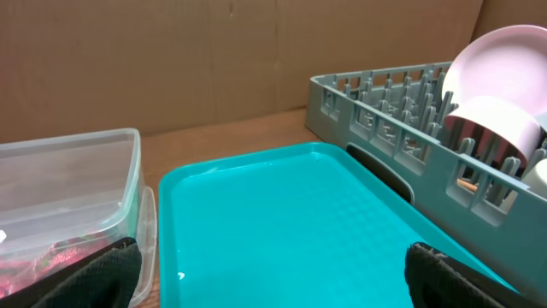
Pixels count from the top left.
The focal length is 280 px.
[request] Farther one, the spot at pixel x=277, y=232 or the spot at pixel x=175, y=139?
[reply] The more distant is the spot at pixel x=175, y=139.
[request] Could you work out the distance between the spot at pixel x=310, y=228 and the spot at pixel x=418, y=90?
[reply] ~0.505 m
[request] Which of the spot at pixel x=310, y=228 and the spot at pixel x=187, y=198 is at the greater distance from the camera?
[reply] That's the spot at pixel x=187, y=198.
